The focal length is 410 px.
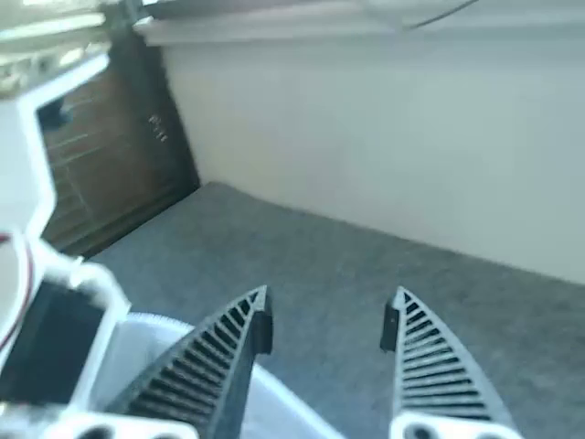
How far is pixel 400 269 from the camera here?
18.78 inches

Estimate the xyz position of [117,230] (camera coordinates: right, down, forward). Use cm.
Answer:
(-29.7, 1.8, 66.2)

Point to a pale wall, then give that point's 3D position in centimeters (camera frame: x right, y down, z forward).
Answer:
(393, 138), at (9.4, -8.4, 42.7)

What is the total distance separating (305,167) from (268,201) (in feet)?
0.46

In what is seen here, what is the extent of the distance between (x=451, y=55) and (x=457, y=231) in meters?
0.20

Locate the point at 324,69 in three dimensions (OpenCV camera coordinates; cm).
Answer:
(2.2, -15.3, 41.9)

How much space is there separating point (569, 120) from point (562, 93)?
0.077 ft

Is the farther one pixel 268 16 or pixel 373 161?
pixel 373 161

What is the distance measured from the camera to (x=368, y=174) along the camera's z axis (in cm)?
48.0

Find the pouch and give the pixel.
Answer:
(284, 411)

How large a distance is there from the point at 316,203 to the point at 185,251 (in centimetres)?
20.3

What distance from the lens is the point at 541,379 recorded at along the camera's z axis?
0.34 meters

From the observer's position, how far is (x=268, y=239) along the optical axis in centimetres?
58.1

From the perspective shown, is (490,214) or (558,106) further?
(490,214)

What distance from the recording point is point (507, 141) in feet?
1.19

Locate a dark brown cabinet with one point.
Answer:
[101, 155]

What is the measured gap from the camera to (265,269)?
52.8 cm

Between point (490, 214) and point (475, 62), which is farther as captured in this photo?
point (490, 214)

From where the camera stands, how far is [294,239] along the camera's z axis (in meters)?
0.57

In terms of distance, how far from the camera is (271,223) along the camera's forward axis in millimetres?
611
